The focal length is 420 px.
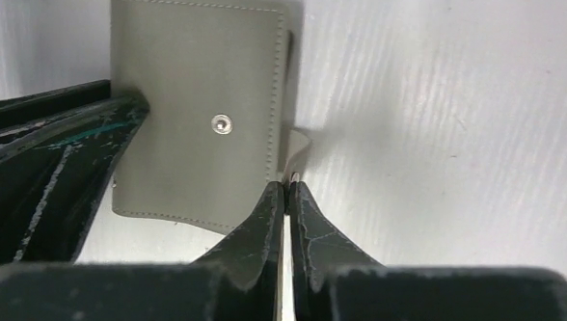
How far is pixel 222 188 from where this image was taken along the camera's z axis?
19.8 centimetres

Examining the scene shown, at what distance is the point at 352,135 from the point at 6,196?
0.135 meters

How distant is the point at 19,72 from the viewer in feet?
0.667

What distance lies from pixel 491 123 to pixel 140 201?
0.544ft

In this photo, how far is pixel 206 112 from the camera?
185mm

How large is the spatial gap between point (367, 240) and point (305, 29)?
102mm

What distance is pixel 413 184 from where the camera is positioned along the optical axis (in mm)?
185

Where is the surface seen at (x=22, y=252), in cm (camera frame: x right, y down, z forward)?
(-9.5, 3.3, 15.5)

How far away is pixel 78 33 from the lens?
0.190 meters

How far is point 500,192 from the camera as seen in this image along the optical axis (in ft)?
0.587

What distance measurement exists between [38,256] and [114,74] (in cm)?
8.2

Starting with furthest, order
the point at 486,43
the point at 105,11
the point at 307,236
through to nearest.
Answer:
the point at 105,11
the point at 486,43
the point at 307,236

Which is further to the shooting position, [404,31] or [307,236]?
[404,31]

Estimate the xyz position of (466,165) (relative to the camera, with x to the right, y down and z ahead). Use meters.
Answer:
(0.079, 0.002, 0.178)

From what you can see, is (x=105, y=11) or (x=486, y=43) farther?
(x=105, y=11)

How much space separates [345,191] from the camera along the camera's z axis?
0.633ft

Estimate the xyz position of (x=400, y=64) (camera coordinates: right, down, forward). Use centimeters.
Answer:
(4.8, -3.9, 16.8)

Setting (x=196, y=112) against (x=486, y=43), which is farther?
(x=196, y=112)

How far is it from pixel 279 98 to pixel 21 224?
0.358 feet

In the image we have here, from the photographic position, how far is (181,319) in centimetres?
3.3

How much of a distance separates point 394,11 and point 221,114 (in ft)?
0.277

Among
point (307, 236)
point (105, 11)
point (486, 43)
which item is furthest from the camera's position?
point (105, 11)

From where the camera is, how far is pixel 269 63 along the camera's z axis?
17.4 centimetres
